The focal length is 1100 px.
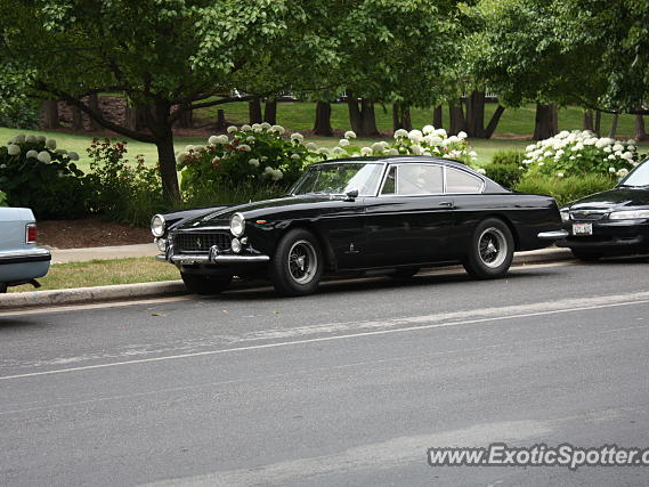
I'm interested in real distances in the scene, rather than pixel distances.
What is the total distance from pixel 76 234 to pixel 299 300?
739 centimetres

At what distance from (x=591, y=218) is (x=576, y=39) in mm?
9303

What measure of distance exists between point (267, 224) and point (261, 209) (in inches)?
10.1

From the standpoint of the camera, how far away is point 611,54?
21663 millimetres

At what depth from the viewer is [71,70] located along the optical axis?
1903 cm

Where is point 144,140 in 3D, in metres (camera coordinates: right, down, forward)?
(-3.44, -1.96, 21.11)

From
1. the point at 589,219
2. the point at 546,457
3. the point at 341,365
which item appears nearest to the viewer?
the point at 546,457

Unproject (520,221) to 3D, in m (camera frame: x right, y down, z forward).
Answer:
(2.50, -0.28, 14.02)

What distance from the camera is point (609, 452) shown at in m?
5.85

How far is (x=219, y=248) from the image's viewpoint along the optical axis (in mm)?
12211

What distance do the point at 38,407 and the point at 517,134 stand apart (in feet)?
224

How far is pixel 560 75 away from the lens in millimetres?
27099

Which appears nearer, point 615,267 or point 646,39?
point 615,267

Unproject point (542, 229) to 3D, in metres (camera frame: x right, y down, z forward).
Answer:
(2.81, -0.18, 14.19)

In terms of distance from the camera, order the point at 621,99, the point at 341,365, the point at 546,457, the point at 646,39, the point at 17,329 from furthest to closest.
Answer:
the point at 621,99 > the point at 646,39 > the point at 17,329 > the point at 341,365 > the point at 546,457

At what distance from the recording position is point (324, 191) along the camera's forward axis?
13.3m

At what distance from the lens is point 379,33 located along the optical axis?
1730 cm

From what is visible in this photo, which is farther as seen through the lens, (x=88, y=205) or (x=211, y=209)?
(x=88, y=205)

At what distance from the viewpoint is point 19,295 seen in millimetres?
12209

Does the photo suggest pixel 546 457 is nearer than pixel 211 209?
Yes

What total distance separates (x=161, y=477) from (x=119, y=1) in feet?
40.8

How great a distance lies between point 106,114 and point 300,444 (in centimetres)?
5947

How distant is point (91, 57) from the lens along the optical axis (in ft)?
62.8
